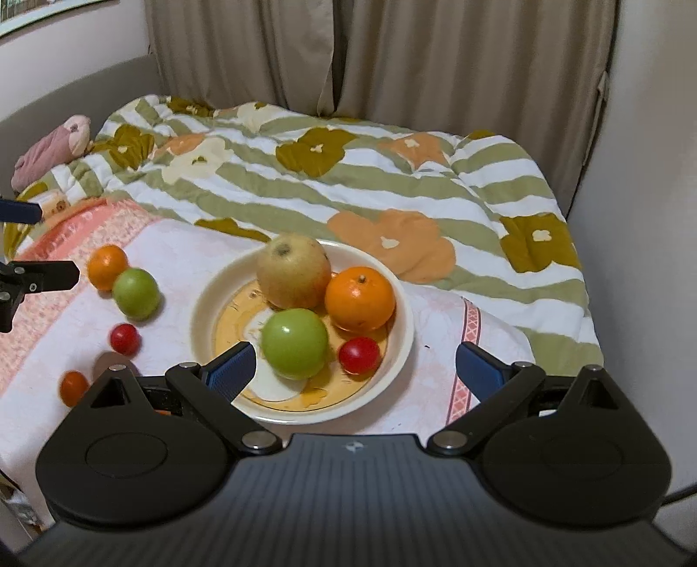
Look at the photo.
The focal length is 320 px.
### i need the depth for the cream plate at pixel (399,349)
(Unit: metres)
The cream plate at pixel (399,349) is at a depth of 0.255 meters.

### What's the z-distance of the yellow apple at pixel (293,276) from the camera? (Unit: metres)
Looking through the camera, the yellow apple at pixel (293,276) is about 0.280 meters away.

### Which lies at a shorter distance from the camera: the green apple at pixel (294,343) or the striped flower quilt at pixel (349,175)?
When the green apple at pixel (294,343) and the striped flower quilt at pixel (349,175) are compared by distance to the camera, the closer is the green apple.

